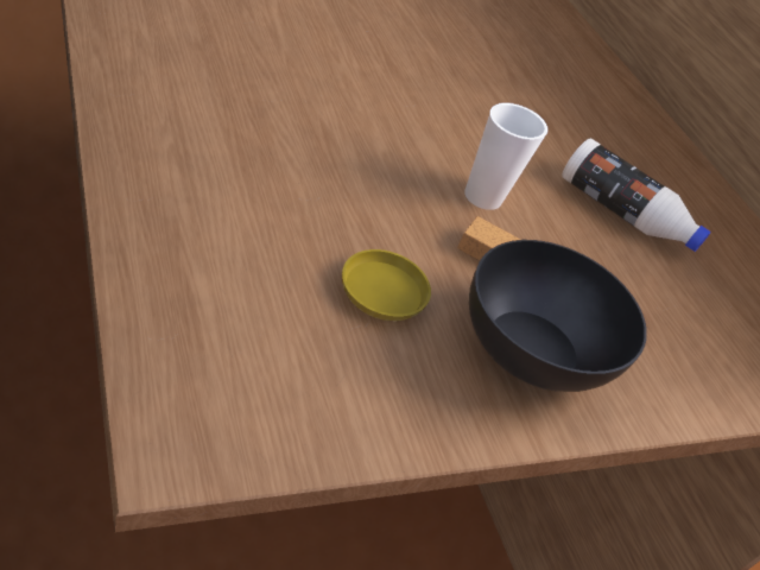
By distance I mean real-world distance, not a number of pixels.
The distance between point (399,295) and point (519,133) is 27.3 centimetres.
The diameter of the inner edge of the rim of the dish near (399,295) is 9.0 centimetres.
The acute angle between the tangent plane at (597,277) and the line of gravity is 5 degrees.
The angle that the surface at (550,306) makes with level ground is 40 degrees.
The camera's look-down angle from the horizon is 43 degrees.
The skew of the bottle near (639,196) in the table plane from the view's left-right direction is 41 degrees.
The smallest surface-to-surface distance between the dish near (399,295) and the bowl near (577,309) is 4.2 centimetres.
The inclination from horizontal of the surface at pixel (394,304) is 0 degrees.
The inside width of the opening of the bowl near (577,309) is 17.0 centimetres.
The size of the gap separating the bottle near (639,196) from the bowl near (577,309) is 19.2 centimetres.
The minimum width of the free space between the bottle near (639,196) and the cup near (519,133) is 9.4 centimetres.
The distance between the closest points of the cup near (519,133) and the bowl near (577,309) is 12.4 centimetres.
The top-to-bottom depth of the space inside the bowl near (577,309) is 6.9 centimetres.
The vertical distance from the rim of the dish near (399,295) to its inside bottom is 1.2 centimetres.
